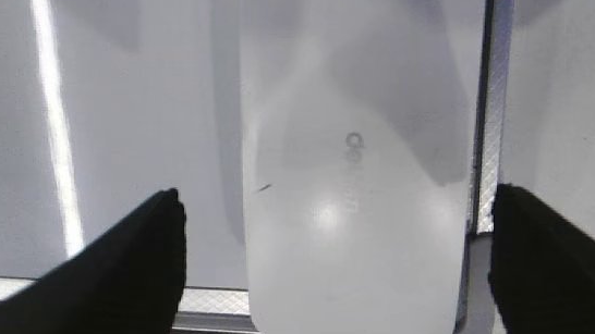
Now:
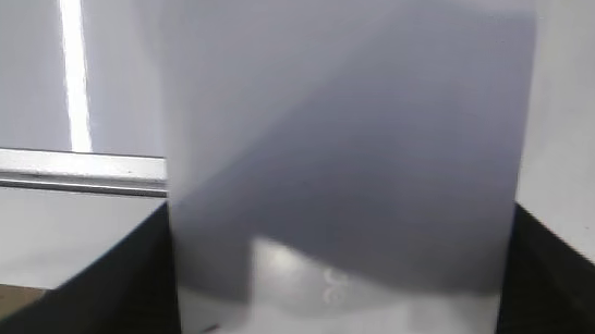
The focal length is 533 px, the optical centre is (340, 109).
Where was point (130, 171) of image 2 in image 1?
hidden
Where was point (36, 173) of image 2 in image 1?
out of view
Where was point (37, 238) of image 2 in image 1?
out of view
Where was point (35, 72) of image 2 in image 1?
out of view
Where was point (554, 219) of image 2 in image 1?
hidden
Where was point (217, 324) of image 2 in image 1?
moved
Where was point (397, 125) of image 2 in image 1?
out of view
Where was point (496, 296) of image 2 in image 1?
on the gripper
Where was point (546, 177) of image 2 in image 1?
hidden
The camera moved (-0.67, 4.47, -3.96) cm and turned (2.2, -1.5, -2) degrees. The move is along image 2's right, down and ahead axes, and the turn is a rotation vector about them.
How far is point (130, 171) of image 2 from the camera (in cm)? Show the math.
In image 1: hidden, so can't triangulate
Depth ~ 24.6 cm
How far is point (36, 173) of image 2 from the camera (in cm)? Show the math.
In image 1: out of view, so can't triangulate
Depth ~ 25.3 cm
